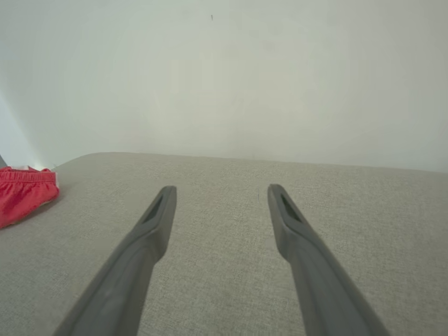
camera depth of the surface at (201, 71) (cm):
53.6
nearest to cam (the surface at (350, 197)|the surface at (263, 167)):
surface at (350, 197)
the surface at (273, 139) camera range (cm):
53.4
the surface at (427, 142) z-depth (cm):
41.1
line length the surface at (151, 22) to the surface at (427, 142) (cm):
62.1
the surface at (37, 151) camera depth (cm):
101.4
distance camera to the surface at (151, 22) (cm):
53.8
